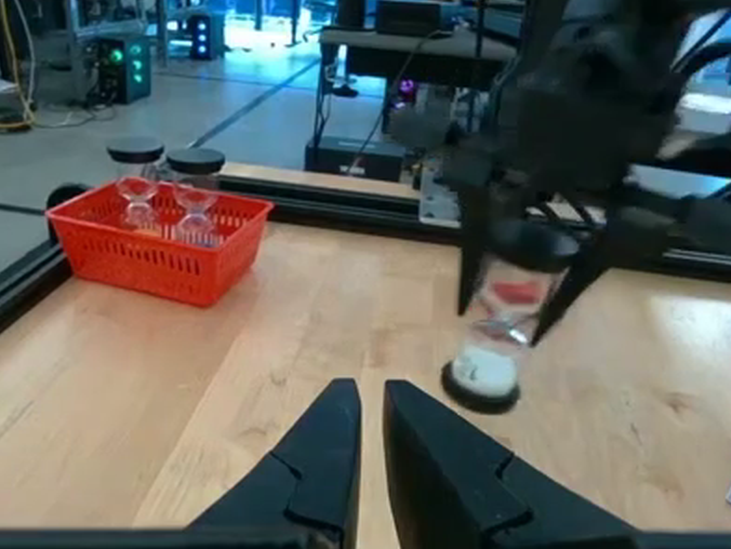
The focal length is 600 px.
1. What's the range from the camera to the point at <307, 244>?
(A) 58.3 cm
(B) 273.7 cm
(C) 126.3 cm
(D) 592.8 cm
A
2. Give me the direct distance from the point at <240, 443> to the point at <307, 244>.
(A) 27.9 cm
(B) 58.3 cm
A
3. Where along the depth axis is the point at <302, 501>, counting from the camera?
(A) 41.9 cm
(B) 6.3 cm
(C) 22.2 cm
(D) 11.8 cm
B
4. What's the length of the vector from the point at <302, 501> to the point at <291, 110>?
(A) 893.3 cm
(B) 430.2 cm
B
5. Who's closer to the camera, the point at <240, 443> or the point at <291, 110>?
(A) the point at <240, 443>
(B) the point at <291, 110>
A
6. How far back from the point at <317, 374> is the point at <196, 192> along the optical axis?
(A) 4.2 cm
(B) 9.0 cm
B
